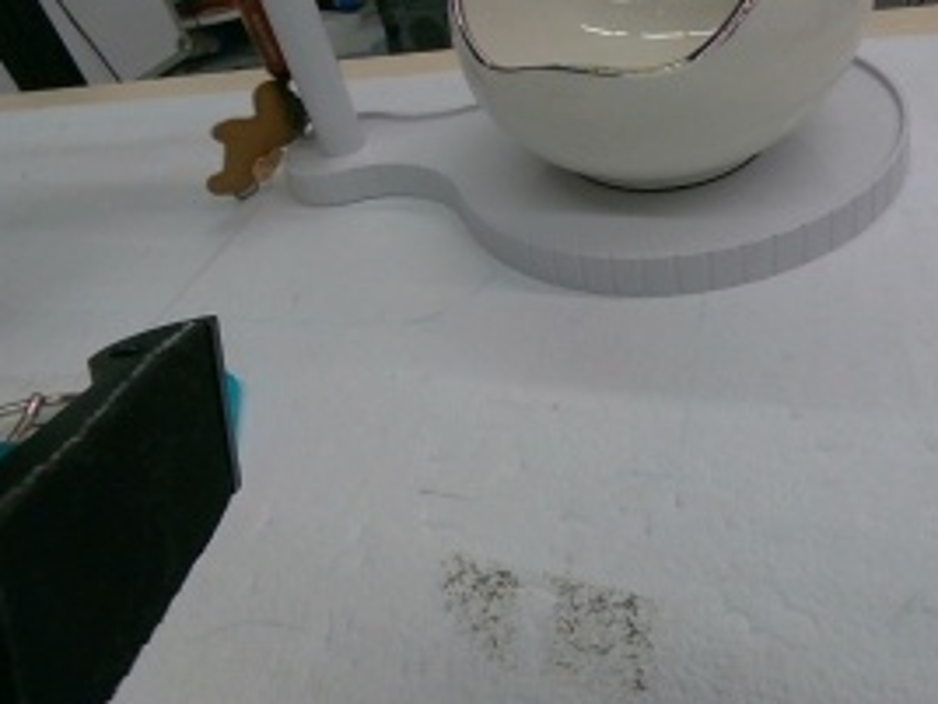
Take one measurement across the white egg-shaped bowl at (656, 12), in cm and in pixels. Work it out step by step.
True size ≈ 11.9 cm
Edge pixels: (456, 42), (855, 42)
Size in the image = 855 - 456 = 399 px
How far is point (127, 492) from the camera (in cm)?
7.4
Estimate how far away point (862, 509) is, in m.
0.17
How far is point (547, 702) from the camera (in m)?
0.15
